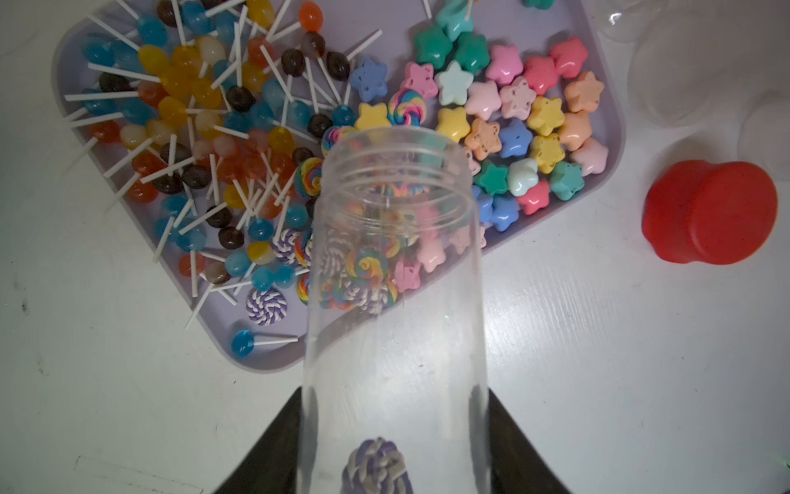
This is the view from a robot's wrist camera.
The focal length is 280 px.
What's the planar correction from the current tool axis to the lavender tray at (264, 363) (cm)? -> 9.2 cm left and 7.1 cm down
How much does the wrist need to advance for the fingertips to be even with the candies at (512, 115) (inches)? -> 5.3 in
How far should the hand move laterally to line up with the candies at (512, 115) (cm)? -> 7.7 cm right
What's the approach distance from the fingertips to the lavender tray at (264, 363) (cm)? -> 7.8 cm
